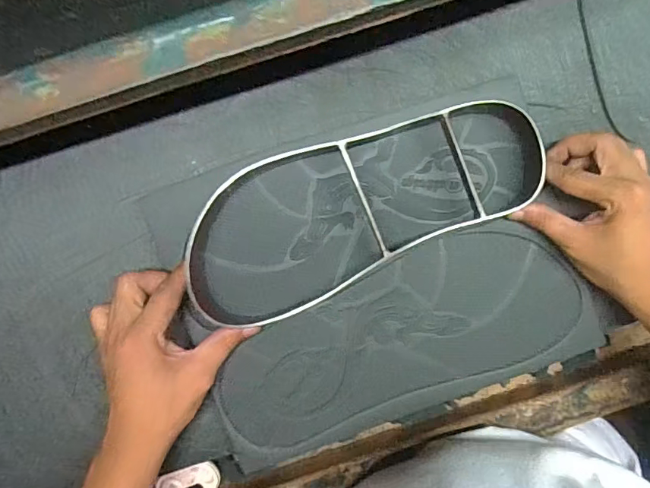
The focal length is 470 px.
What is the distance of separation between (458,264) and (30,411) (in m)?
0.39

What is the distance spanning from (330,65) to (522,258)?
0.755 ft

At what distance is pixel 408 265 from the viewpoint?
1.282 ft

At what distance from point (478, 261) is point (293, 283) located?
0.16 meters

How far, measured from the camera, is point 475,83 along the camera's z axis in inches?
15.09

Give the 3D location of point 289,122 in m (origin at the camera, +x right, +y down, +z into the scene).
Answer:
(-0.029, -0.101, 0.396)

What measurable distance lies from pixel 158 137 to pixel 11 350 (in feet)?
0.72

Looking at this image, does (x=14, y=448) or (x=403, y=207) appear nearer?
(x=403, y=207)

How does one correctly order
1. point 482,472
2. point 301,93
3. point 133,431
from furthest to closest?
1. point 301,93
2. point 133,431
3. point 482,472

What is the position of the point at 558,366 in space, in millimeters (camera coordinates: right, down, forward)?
(235, 123, 455)

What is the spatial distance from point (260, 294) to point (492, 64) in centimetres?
27.2

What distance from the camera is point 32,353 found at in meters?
0.42

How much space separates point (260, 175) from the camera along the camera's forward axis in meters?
0.39

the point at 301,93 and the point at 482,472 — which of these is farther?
the point at 301,93

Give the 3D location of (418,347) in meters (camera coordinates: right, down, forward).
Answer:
(0.079, 0.088, 0.393)

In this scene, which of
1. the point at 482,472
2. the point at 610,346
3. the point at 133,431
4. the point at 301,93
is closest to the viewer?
the point at 482,472

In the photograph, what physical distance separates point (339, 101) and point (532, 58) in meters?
0.17

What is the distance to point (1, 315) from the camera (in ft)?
1.38

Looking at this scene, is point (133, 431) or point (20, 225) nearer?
point (133, 431)

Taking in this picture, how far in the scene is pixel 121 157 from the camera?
15.89 inches

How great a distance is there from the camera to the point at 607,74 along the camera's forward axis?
1.245 ft

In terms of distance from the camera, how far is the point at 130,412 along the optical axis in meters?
0.35

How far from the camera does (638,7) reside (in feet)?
1.22
